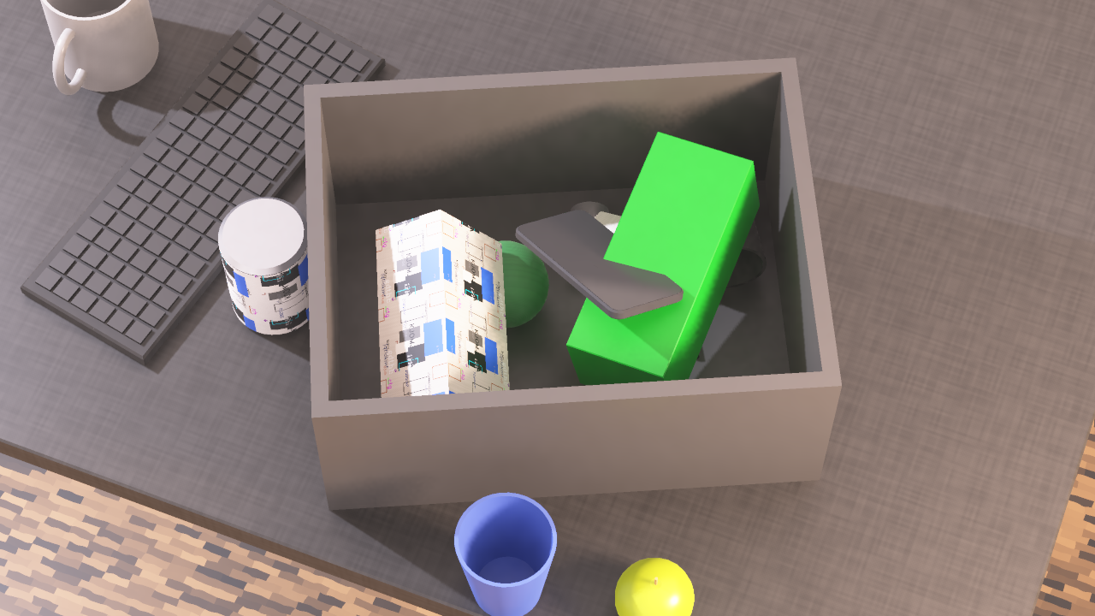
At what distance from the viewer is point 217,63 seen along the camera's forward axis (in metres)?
2.168

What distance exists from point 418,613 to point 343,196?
89.8cm

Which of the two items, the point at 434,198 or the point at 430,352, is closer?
the point at 430,352

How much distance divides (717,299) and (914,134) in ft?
0.965

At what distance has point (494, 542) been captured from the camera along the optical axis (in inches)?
75.98

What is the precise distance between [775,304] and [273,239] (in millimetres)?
428

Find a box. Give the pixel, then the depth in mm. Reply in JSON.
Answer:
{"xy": [680, 241], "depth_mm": 1920}

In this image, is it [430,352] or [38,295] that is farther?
[38,295]

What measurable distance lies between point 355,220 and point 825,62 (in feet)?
1.468

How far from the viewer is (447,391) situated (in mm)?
1873

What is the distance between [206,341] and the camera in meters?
2.049

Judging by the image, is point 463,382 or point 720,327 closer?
point 463,382

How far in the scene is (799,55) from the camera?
219.0 cm

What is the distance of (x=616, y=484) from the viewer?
1.969 meters

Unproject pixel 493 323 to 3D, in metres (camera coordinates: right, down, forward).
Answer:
(-0.044, 0.013, 1.956)

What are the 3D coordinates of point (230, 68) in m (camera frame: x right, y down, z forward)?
(-0.282, -0.212, 2.165)

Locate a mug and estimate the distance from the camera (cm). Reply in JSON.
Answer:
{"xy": [101, 43], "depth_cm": 210.5}

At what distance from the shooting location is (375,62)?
85.37 inches

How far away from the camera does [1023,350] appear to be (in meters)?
2.046
